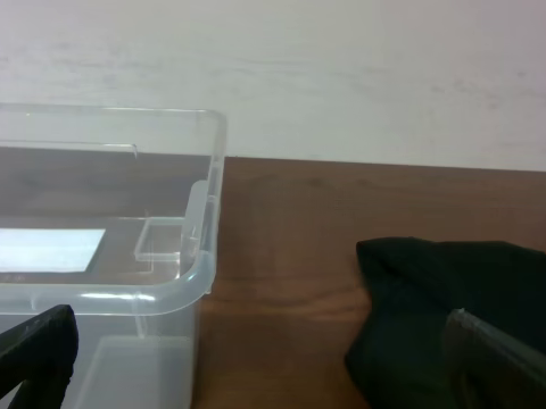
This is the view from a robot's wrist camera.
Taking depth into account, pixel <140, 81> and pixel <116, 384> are 45.4 cm apart.
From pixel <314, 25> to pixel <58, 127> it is 36.9 cm.
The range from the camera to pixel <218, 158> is 28.8 cm.
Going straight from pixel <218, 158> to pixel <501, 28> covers 50.7 cm.
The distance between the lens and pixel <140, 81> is 55.3 cm.
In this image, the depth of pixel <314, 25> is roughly 52.9 cm.
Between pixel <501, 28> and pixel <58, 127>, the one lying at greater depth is pixel <501, 28>.
